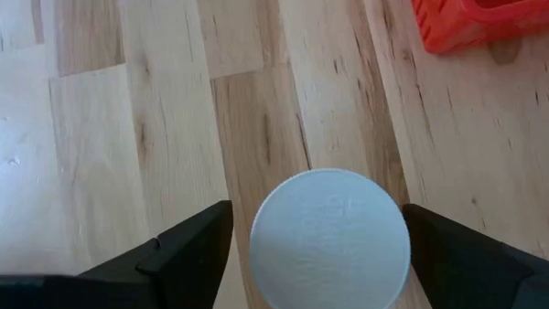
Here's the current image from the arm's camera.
(1) Give the along-axis distance from the fingertip plane to the red basket at (460,23). Roughly is fine. Don't use digits.
Solution: three centimetres
(2) Am I, at my fingertips, closer than 4 centimetres to the white cap at (330,246)?
Solution: yes
(3) am I lined up on the red basket at (460,23) to within 5 centimetres
Solution: no
